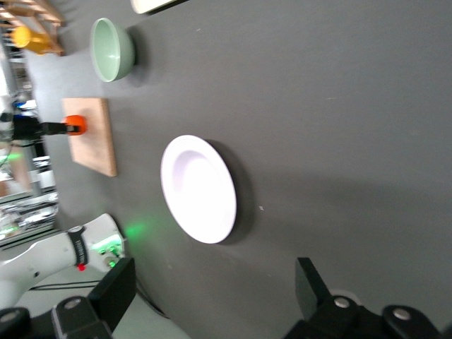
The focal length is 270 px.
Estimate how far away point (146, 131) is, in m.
0.675
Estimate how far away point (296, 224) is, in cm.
42.9
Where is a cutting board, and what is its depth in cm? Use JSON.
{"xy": [92, 147], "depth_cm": 91.3}
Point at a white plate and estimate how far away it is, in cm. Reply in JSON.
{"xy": [196, 181], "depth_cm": 56.5}
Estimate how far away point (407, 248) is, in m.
0.326
